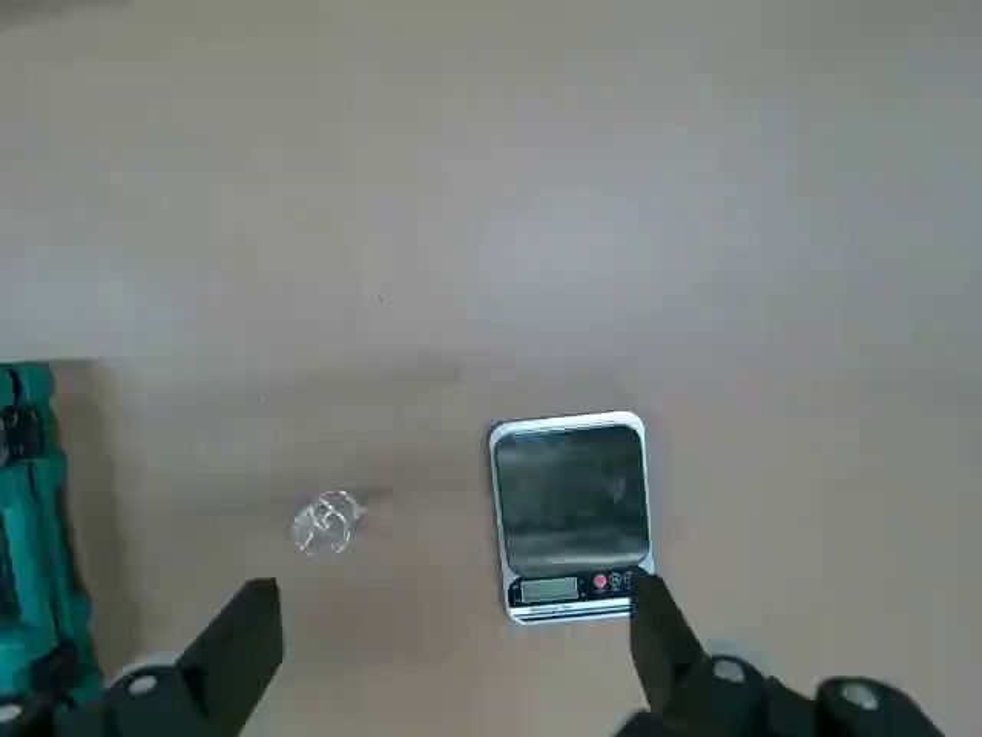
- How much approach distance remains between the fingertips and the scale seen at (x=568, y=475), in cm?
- 39.6 cm
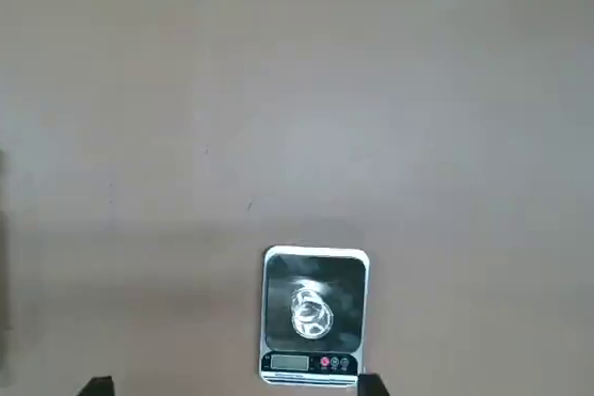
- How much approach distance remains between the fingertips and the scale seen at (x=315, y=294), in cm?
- 41.4 cm
